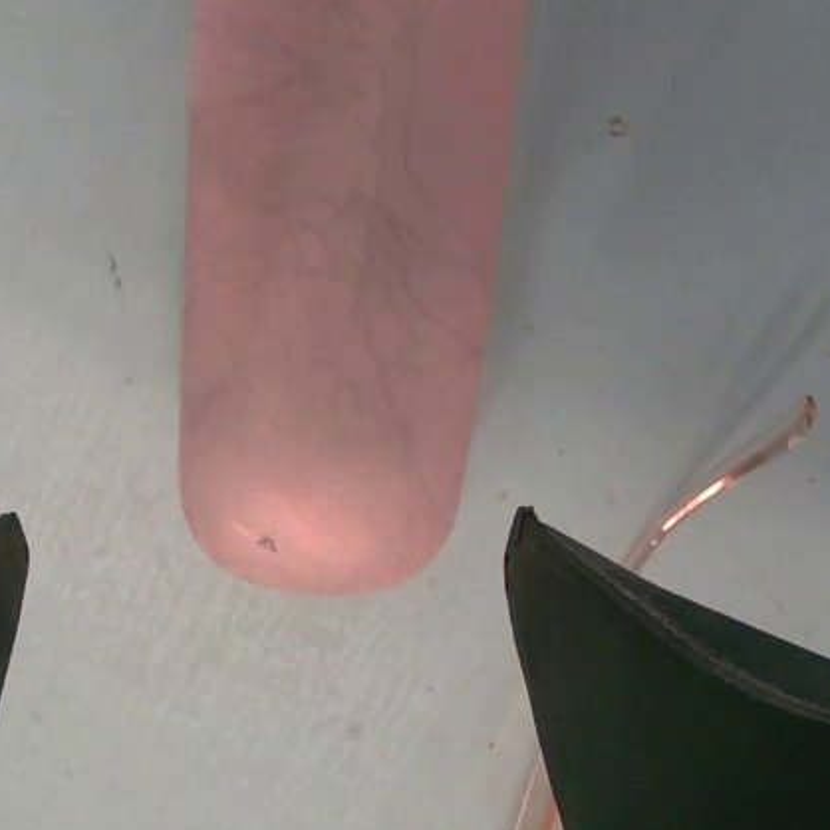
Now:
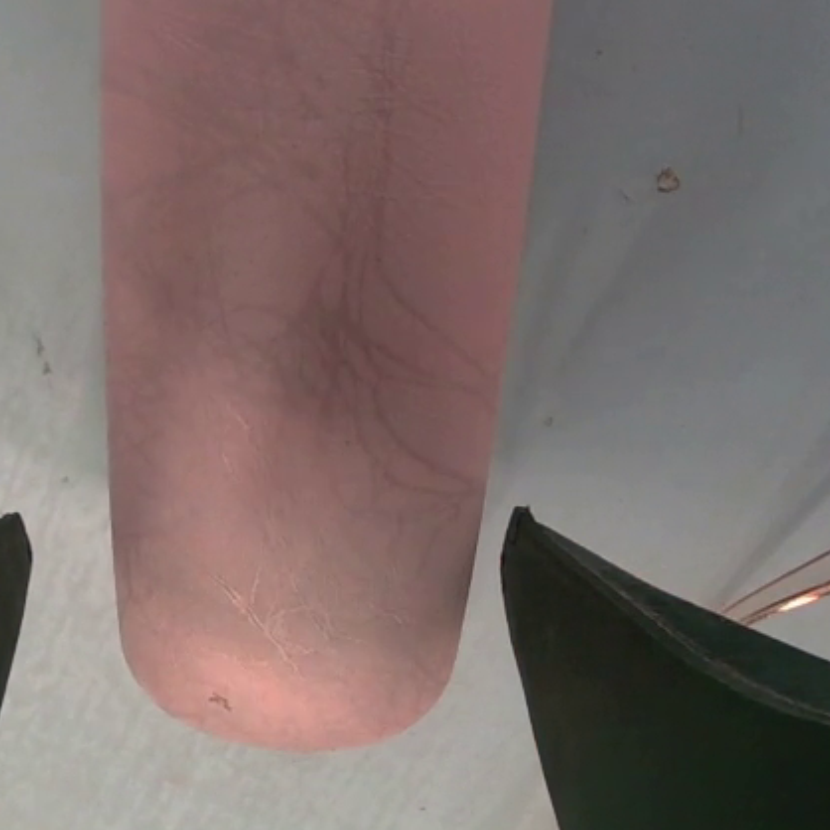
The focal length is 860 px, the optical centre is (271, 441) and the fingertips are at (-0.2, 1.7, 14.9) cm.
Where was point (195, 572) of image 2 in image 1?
[252, 421]
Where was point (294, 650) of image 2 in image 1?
[331, 489]
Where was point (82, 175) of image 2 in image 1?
[160, 123]
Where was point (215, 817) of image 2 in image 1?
[246, 698]
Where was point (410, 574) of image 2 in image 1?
[427, 419]
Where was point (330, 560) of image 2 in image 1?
[364, 407]
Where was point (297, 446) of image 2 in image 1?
[339, 309]
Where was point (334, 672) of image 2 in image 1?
[363, 508]
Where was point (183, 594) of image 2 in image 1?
[241, 441]
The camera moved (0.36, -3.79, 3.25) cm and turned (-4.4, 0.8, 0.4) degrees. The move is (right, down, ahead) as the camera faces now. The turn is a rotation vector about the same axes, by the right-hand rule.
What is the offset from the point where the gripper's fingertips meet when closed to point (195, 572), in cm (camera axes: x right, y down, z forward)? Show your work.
In image 1: (252, 421)
Lens distortion: small
Corrected for the turn = (252, 421) rotated by (4.4, -0.8, -0.4) degrees = (239, 355)
Parallax in y = 355 - 572 = -217 px
Pixels from centre = 355 - 441 = -86 px
Depth = (focal length * move down - pixels from centre * move ahead) / parallax = (860 * (-3.79) - (-86) * 3.25) / (-217) = (-3259.4 - (-279.5)) / (-217) = -2979.9 / (-217) = 13.7 cm
Right of the camera = (x - centre x) * depth / focal length = (195 - 271) * 13.7 / 860 = -1.2 cm
Down from the camera = (y - centre y) * depth / focal length = (572 - 441) * 13.7 / 860 = 2.1 cm
Offset = (right, down, depth) - fingertips = (-1.2, 2.1, 13.7) - (-0.2, 1.7, 14.9) = (-1.0, 0.4, -1.2) cm
Is that point where the fingertips would close? yes
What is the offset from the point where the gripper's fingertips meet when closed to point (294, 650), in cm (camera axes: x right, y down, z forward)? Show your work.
In image 1: (331, 489)
Lens distortion: small
Corrected for the turn = (331, 489) rotated by (4.4, -0.8, -0.4) degrees = (319, 423)
Parallax in y = 423 - 650 = -227 px
Pixels from centre = 423 - 441 = -18 px
Depth = (focal length * move down - pixels from centre * move ahead) / parallax = (860 * (-3.79) - (-18) * 3.25) / (-227) = (-3259.4 - (-58.5)) / (-227) = -3200.9 / (-227) = 14.1 cm
Right of the camera = (x - centre x) * depth / focal length = (294 - 271) * 14.1 / 860 = 0.4 cm
Down from the camera = (y - centre y) * depth / focal length = (650 - 441) * 14.1 / 860 = 3.4 cm
Offset = (right, down, depth) - fingertips = (0.4, 3.4, 14.1) - (-0.2, 1.7, 14.9) = (0.6, 1.7, -0.8) cm
Is that point where the fingertips would close? yes
